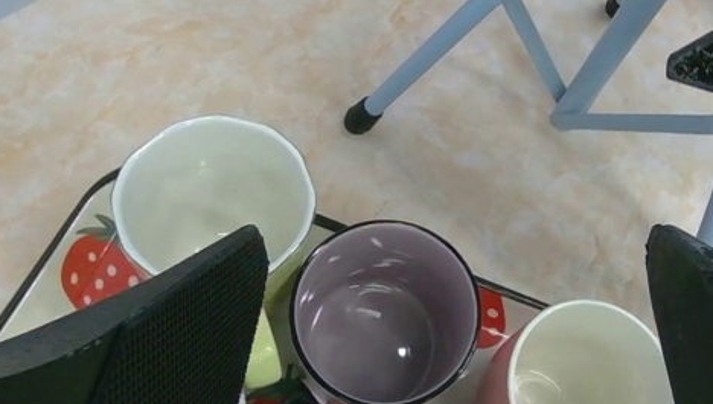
Prompt: Measured from the camera, is the spot at pixel x=215, y=5 farther than the spot at pixel x=527, y=343?
Response: Yes.

Prompt: Estimate depth: the spot at pixel x=520, y=378. Answer in a sentence.
Response: In camera coordinates, the spot at pixel x=520, y=378 has a depth of 15.0 inches.

Prompt: So how far is the spot at pixel x=463, y=343 from the spot at pixel x=527, y=343? Answer in a sentence.
Response: A string stretched from the spot at pixel x=463, y=343 to the spot at pixel x=527, y=343 would measure 1.6 inches.

Prompt: how far away is the spot at pixel x=463, y=343 from the camera in this shot
Answer in a sentence.
Response: The scene depth at the spot at pixel x=463, y=343 is 12.4 inches.

Prompt: How far are the spot at pixel x=306, y=116 and the spot at pixel x=334, y=205 from each other? Answer in a sentence.
Response: The segment joining the spot at pixel x=306, y=116 and the spot at pixel x=334, y=205 has a length of 2.7 inches.

Prompt: State how much farther from the camera the spot at pixel x=334, y=205 is than the spot at pixel x=249, y=264. Answer in a sentence.
Response: The front-to-back separation from the spot at pixel x=249, y=264 back to the spot at pixel x=334, y=205 is 11.2 inches.

Prompt: Let me know the depth of the spot at pixel x=306, y=116. Answer in a sentence.
Response: Looking through the camera, the spot at pixel x=306, y=116 is about 17.8 inches away.

